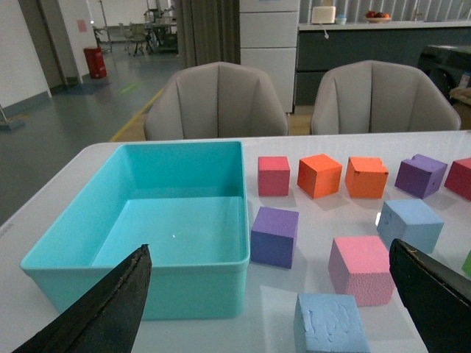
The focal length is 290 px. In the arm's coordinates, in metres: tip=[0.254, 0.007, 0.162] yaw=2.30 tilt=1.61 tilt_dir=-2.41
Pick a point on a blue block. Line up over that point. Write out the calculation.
Blue block: at (327, 320)
Going straight down, the gripper lands: below the image
Offset right in the image: about 0.084 m
Offset up in the image: about 0.105 m
Image right, in the arm's axes = (cos(yaw), sin(yaw)) = (cos(2.30), sin(2.30)) = (-0.666, 0.746)
Image up, in the arm's axes = (-sin(yaw), cos(yaw)) = (-0.746, -0.666)
Move = offset right * image right + offset up * image up = 0.084 * (-0.666, 0.746) + 0.105 * (-0.746, -0.666) = (-0.134, -0.007) m
New position = tip + move = (0.254, 0.007) + (-0.134, -0.007) = (0.120, 0.000) m
Length of the move = sqrt((-0.134)^2 + (-0.007)^2) = 0.134 m
Lined up already (within 0.02 m)? 0.134 >= 0.02, so no
